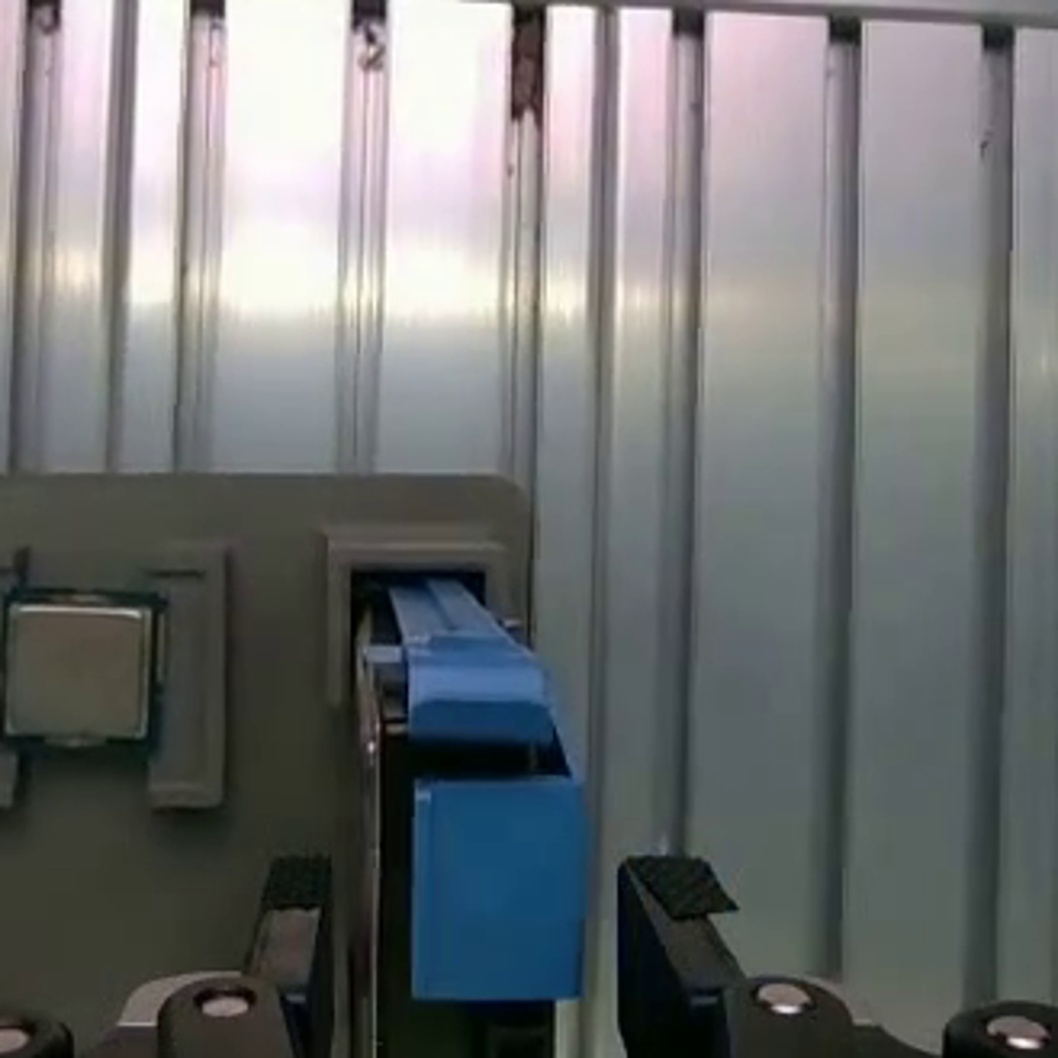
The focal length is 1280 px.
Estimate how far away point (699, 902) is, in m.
0.137
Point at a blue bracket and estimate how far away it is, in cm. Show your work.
Position in the image: (496, 863)
Endpoints: (417, 794), (581, 784)
Size in the image = √((581 - 417)² + (794 - 784)²) = 164 px
Actual size ≈ 2.0 cm
Distance = focal length · actual size / size in the image = 1280 · 2.0 / 164 = 15.6 cm
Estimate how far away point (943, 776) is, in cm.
31.8
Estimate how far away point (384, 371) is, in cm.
31.4
